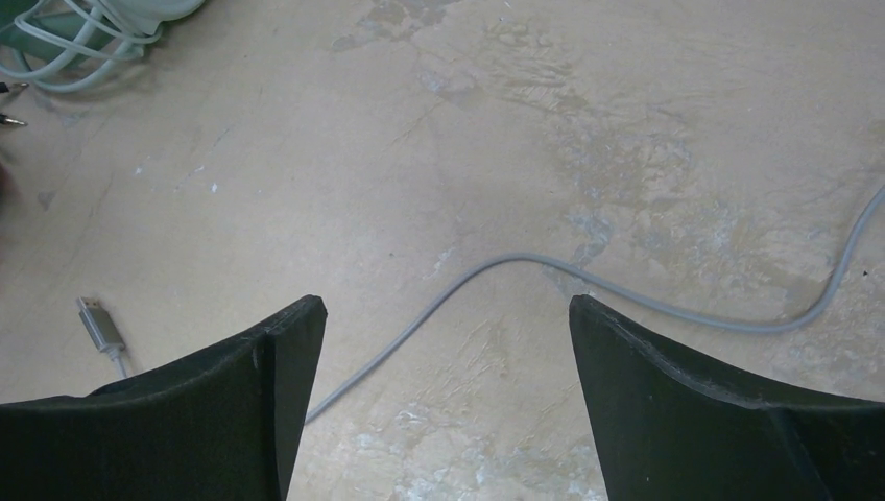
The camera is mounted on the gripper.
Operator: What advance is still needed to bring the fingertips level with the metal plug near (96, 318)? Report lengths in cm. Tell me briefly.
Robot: Looks like 8.9 centimeters.
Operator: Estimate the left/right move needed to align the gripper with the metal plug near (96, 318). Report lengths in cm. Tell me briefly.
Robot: Probably 25.8 centimeters to the left.
